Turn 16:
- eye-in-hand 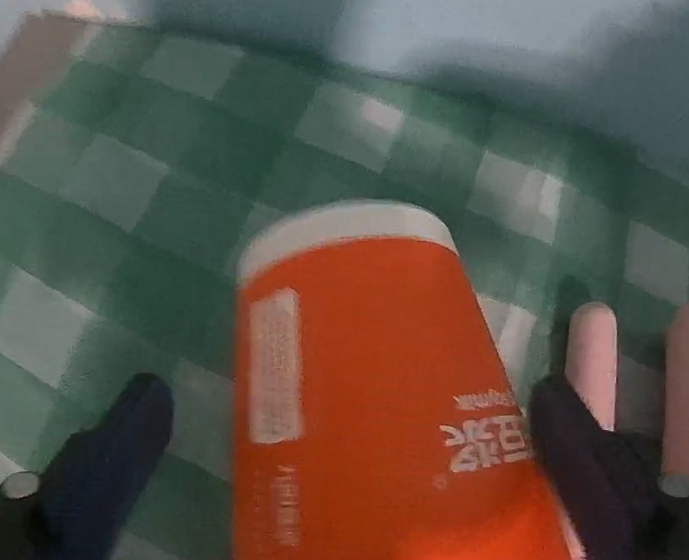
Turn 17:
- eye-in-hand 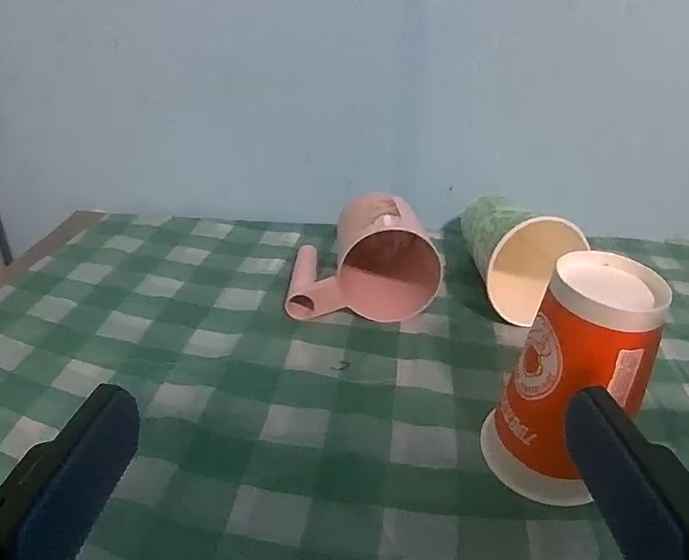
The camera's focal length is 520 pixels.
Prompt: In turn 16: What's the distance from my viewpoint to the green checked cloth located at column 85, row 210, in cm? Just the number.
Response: 16.5

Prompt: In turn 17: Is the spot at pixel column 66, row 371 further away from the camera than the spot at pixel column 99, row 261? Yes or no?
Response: no

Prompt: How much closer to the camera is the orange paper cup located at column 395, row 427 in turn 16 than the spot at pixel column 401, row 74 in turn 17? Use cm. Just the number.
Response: 36.5

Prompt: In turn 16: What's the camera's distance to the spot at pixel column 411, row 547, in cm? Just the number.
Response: 7.9

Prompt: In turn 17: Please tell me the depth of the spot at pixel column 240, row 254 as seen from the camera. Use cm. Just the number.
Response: 45.6

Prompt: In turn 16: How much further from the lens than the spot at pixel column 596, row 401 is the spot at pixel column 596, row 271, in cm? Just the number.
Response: 3.3

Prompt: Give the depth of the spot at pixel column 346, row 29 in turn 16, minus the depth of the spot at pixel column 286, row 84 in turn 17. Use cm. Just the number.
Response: -27.7

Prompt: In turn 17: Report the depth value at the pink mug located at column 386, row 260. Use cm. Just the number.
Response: 41.1

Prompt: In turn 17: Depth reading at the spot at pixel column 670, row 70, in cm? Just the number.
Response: 43.4

